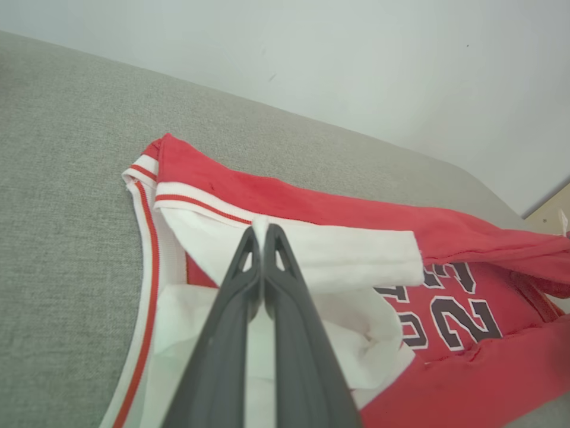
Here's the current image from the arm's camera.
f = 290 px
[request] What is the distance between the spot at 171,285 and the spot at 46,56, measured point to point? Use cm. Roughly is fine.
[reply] 28 cm.
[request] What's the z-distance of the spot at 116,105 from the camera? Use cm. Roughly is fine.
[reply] 23 cm.
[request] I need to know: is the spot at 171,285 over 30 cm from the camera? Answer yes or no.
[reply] No.
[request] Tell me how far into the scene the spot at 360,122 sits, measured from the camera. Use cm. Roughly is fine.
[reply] 68 cm.
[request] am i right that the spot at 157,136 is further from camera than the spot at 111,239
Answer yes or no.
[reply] Yes.
